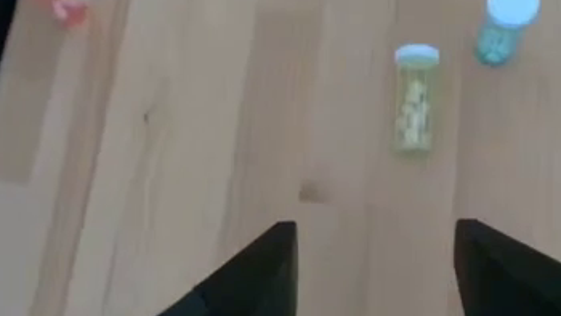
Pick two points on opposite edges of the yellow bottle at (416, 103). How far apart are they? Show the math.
Physical size ≈ 6.4 cm
Edges: (416, 45), (416, 151)
Size in pixels = 151 − 45 = 106 px
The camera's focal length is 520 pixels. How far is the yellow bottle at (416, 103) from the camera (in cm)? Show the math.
Depth = focal length × physical size ÷ size in pixels = 520 × 6.4 ÷ 106 = 31.4 cm
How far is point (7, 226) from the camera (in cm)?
34.8
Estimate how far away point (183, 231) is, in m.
0.330
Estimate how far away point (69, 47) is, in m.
0.373
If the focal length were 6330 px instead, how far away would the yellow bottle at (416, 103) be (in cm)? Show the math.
Depth = focal length × physical size ÷ size in pixels = 6330 × 6.4 ÷ 106 = 382.2 cm
